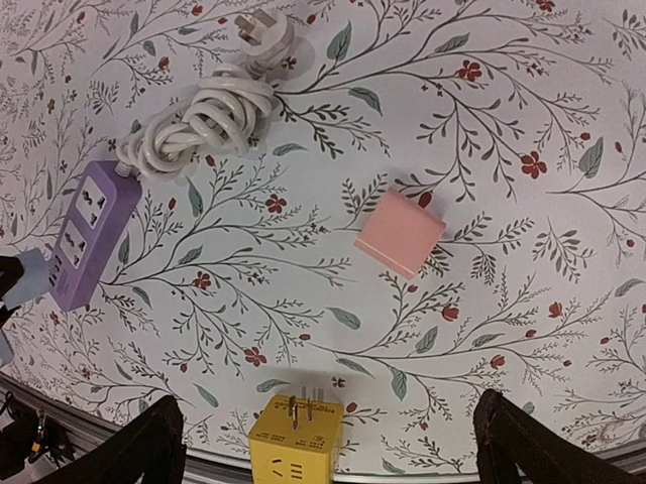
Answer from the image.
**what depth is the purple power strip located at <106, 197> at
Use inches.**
9.4 inches.

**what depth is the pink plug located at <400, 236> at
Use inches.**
7.8 inches.

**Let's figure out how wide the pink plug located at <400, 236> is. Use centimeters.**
4.0 centimeters.

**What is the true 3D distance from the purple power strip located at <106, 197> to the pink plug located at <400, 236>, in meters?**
0.225 meters.

